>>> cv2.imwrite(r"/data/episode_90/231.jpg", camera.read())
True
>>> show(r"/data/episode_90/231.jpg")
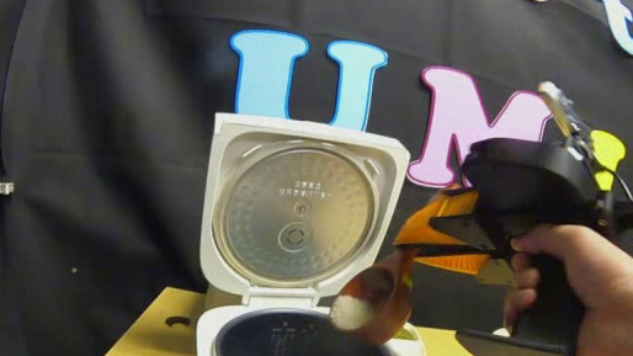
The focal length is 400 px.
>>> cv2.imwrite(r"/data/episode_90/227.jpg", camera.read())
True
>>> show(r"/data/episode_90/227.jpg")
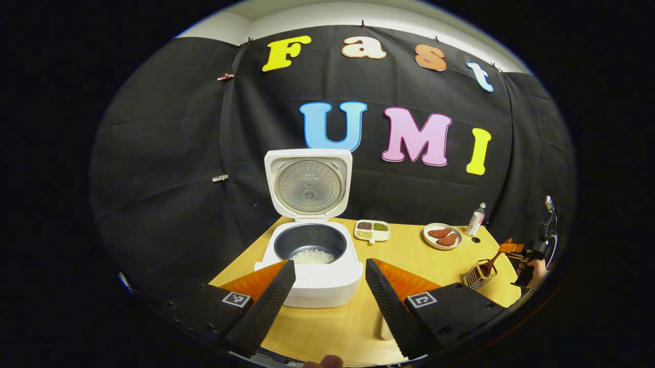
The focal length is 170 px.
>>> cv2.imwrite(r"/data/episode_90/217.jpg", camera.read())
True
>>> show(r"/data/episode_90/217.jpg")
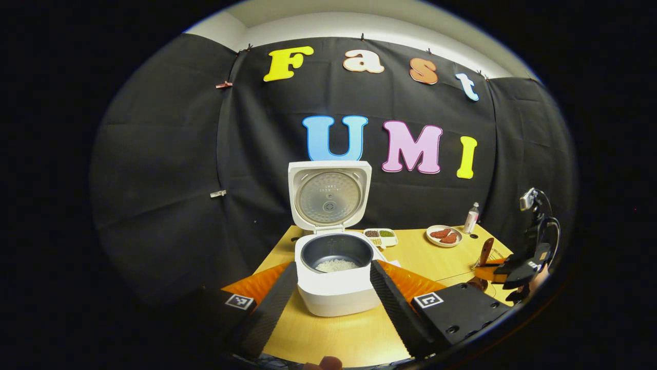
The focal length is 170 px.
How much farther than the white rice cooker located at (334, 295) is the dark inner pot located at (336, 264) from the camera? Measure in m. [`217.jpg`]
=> 0.253
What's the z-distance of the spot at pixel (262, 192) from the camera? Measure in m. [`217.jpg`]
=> 0.855
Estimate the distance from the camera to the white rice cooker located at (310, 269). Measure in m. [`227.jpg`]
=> 0.290
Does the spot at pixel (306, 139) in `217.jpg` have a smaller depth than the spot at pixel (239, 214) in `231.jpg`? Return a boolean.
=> False
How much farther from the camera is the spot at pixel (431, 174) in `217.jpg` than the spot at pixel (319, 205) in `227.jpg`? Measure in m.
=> 0.274
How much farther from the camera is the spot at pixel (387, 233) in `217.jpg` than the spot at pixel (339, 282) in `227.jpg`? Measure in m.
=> 0.504
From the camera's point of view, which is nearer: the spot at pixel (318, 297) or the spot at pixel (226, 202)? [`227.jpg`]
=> spot at pixel (318, 297)
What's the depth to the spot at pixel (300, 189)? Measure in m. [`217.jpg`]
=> 0.457
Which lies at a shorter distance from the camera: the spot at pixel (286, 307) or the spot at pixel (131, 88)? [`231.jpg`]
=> spot at pixel (286, 307)
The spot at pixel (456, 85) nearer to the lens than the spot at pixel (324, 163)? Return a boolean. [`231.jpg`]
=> False
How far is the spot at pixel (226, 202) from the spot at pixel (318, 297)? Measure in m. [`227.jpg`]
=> 0.911
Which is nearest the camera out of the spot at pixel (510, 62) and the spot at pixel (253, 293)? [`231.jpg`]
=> spot at pixel (253, 293)
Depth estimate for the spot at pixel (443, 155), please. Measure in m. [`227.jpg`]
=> 0.666
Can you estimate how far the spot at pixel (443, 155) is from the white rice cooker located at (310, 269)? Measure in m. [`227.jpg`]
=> 0.812
